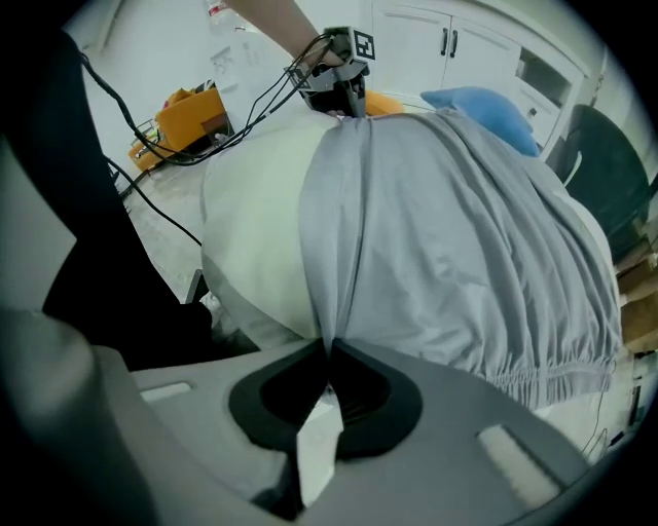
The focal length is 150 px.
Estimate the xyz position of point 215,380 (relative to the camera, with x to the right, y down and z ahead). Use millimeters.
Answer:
(-48, 49, 49)

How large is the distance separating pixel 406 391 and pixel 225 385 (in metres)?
0.07

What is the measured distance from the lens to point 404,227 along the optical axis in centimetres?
14.0

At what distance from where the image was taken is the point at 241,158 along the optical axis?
19.6 centimetres

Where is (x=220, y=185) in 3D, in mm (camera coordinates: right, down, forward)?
(-161, -120, 190)

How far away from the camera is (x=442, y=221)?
0.447 feet

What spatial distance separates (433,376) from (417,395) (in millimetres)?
15

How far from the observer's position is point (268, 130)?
20.4 centimetres

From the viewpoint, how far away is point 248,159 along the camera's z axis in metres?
0.19

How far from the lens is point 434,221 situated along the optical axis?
13.7 cm

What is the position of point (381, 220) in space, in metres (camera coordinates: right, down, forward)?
(0.051, -0.044, 0.142)

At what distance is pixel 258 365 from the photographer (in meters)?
0.07

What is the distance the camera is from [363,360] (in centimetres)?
7.3

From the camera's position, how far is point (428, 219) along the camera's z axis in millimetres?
138
